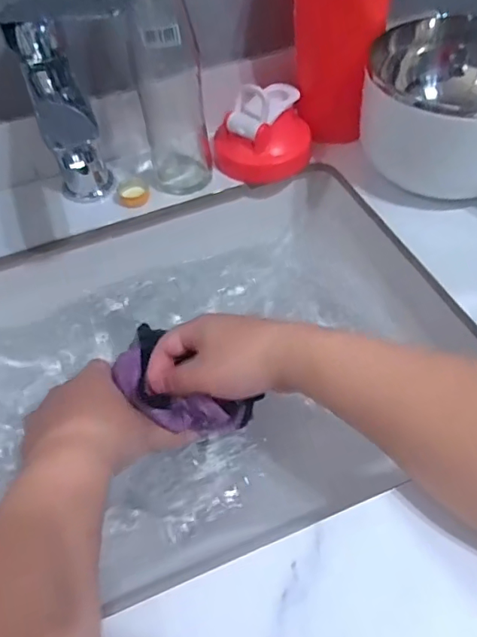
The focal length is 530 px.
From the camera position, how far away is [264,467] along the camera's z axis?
430mm

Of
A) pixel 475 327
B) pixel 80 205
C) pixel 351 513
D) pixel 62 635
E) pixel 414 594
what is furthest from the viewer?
pixel 80 205

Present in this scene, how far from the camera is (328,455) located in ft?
1.35

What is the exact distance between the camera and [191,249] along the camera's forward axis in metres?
0.60

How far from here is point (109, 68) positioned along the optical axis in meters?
0.46

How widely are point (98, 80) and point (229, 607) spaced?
0.43m

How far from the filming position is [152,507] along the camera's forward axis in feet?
1.35

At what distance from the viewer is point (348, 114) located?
0.47 m

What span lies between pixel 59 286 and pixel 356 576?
0.41 metres

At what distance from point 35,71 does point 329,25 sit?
23.9cm

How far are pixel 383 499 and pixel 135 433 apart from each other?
175 millimetres

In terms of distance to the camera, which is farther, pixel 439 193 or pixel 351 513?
pixel 439 193

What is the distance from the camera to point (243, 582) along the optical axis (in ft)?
0.92

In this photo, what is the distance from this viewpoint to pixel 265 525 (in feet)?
1.22

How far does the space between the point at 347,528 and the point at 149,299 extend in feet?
1.00

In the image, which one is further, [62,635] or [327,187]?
[327,187]

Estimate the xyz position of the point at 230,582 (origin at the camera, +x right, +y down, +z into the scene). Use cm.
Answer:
(-0.4, 14.1, 28.2)

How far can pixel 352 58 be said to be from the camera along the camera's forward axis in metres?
0.44

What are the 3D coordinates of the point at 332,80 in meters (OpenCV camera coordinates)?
(0.083, -0.211, 0.466)

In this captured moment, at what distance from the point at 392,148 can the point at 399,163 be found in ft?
0.05

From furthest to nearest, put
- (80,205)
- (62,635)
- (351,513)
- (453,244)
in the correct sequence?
(80,205)
(453,244)
(351,513)
(62,635)

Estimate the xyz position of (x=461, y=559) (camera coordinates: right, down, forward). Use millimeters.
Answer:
(119, 129, 281)

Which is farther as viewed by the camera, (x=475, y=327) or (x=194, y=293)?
(x=194, y=293)
